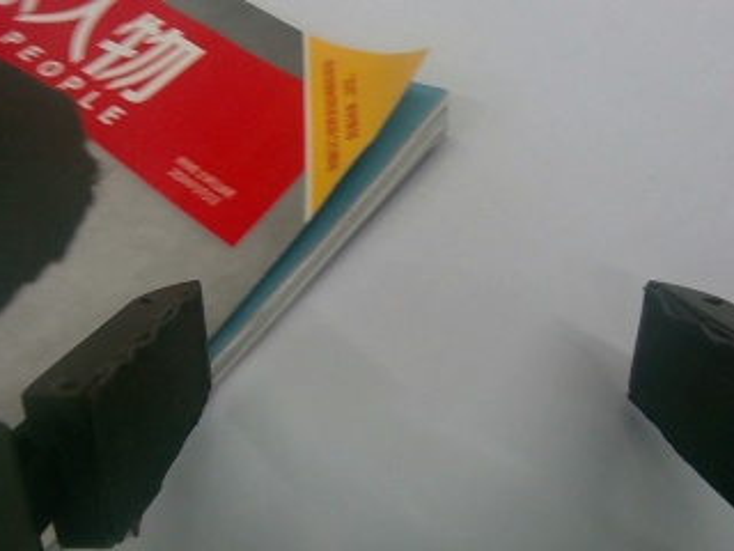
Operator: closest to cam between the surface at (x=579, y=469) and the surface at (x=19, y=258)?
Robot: the surface at (x=579, y=469)
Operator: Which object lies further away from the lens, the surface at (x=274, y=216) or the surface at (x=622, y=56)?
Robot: the surface at (x=622, y=56)
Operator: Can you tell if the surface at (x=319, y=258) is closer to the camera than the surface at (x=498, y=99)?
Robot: yep
